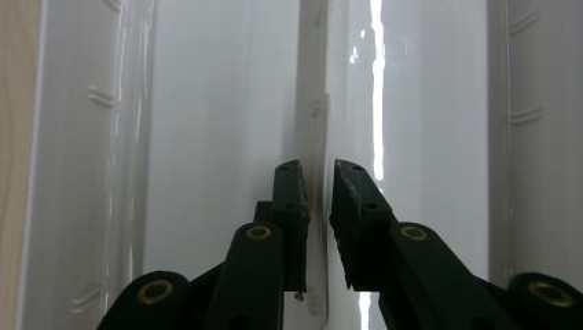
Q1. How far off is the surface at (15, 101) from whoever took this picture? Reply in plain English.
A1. The estimated depth of the surface at (15, 101) from the camera is 222 millimeters.

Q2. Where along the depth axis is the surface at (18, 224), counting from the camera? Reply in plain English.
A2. Relative to the camera, the surface at (18, 224) sits at a depth of 216 millimeters.

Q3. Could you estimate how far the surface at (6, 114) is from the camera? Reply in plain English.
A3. Judging by eye, the surface at (6, 114) is 221 millimeters from the camera.

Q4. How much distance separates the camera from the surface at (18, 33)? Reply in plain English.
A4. Relative to the camera, the surface at (18, 33) sits at a depth of 226 millimeters.

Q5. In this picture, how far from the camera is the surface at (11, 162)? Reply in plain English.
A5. The z-distance from the camera to the surface at (11, 162) is 219 millimeters.

